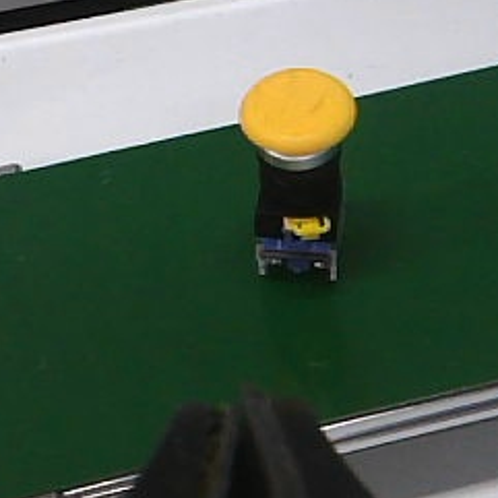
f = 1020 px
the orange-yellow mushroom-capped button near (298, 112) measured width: 1.4 in
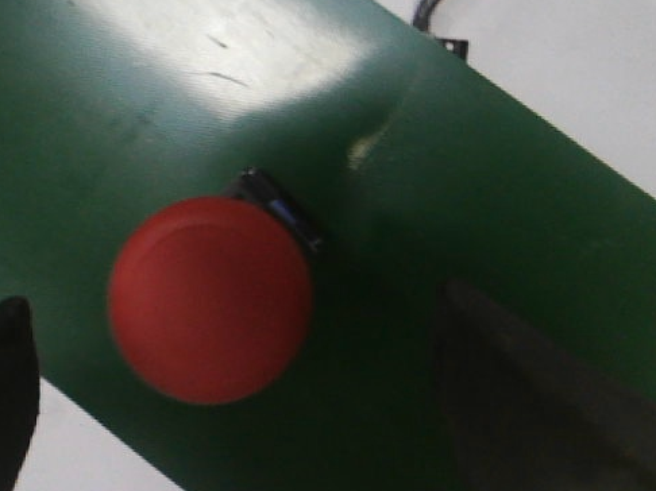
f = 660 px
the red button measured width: 1.5 in
